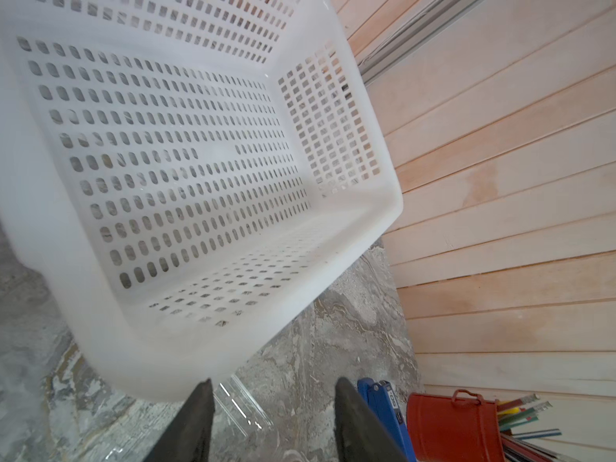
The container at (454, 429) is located 420 millimetres from the end effector's fingertips.
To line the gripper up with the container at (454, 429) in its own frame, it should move 253 millimetres right and 297 millimetres down.
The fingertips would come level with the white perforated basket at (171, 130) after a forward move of 183 millimetres.
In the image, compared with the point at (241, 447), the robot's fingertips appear higher.
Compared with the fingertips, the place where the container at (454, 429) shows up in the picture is lower.
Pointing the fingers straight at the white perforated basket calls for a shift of 88 millimetres left and 65 millimetres up.
